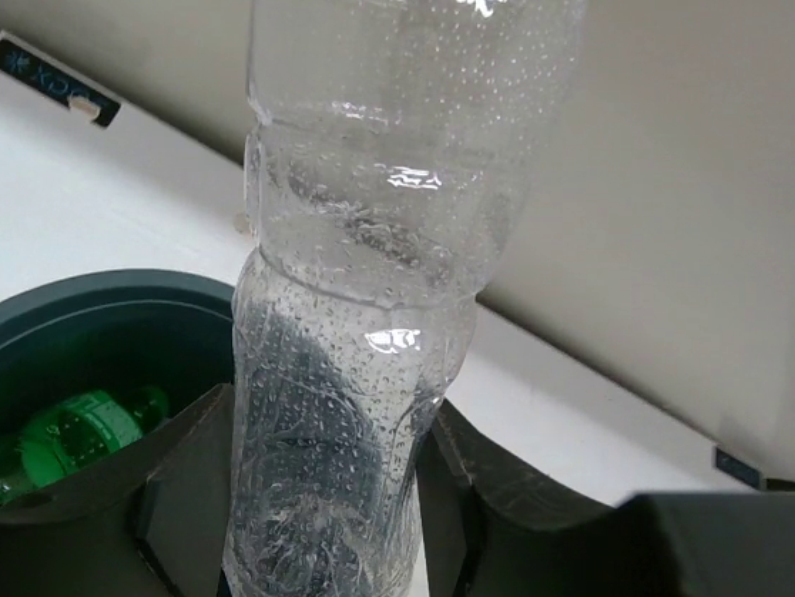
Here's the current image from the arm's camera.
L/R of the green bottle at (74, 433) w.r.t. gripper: left
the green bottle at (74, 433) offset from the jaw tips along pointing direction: 72 millimetres
